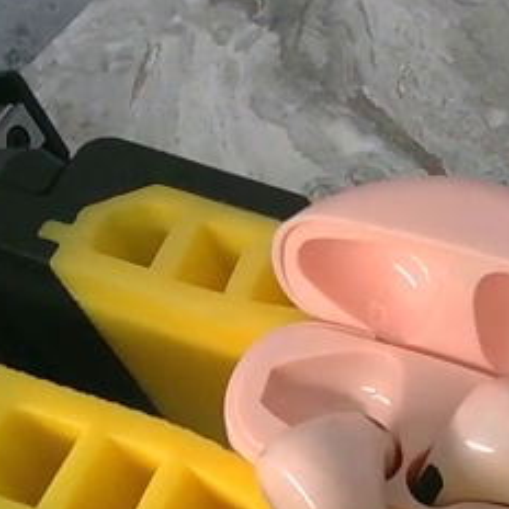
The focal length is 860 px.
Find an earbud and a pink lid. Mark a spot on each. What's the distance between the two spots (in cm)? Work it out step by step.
Earbud: pixel (505, 453), depth ≈ 9.5 cm
Pink lid: pixel (477, 273), depth ≈ 9.9 cm
Offset across the image ≈ 2.0 cm
Depth offset = 9.9 - 9.5 = 0.4 cm
Total distance = √(offset across the image² + depth offset²) = √(2.0² + 0.4²) = 2.0 cm
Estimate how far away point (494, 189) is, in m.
0.104
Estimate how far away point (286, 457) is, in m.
0.086
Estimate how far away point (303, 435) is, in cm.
8.8
